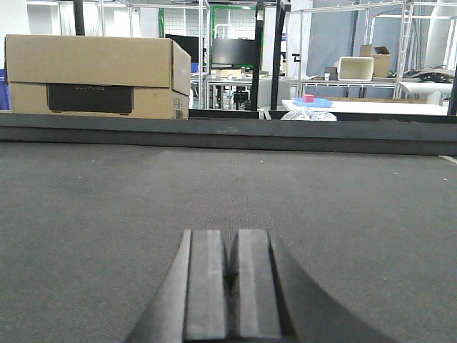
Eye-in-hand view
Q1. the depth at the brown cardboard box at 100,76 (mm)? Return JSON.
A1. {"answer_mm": 967}

